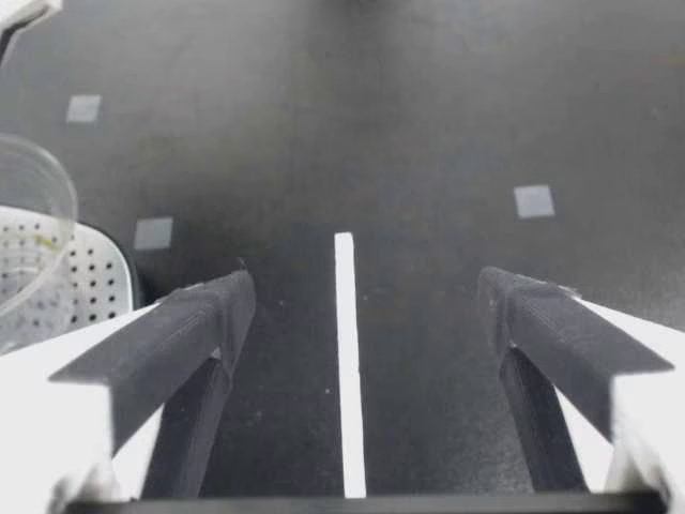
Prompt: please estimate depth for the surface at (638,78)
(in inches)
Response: It's 15.8 inches away.

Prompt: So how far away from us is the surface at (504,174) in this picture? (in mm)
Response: 380 millimeters from the camera.

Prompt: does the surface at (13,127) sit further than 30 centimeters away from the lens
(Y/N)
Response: Y.

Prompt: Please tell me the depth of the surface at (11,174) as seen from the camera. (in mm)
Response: Roughly 405 millimeters from the viewpoint.

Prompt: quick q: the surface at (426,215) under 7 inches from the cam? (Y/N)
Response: N.

